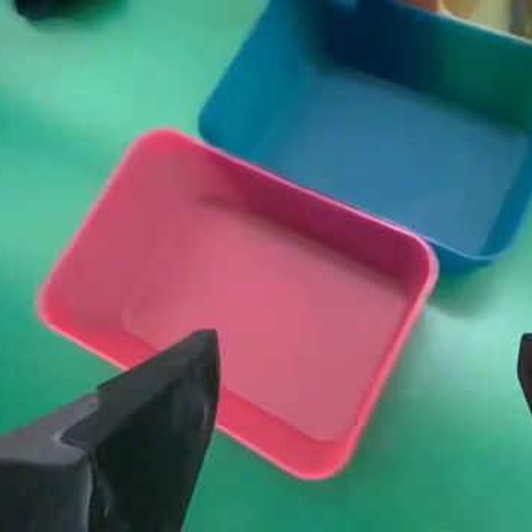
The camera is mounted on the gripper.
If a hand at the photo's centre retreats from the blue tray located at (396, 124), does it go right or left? left
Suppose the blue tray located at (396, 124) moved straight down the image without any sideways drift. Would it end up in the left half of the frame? no
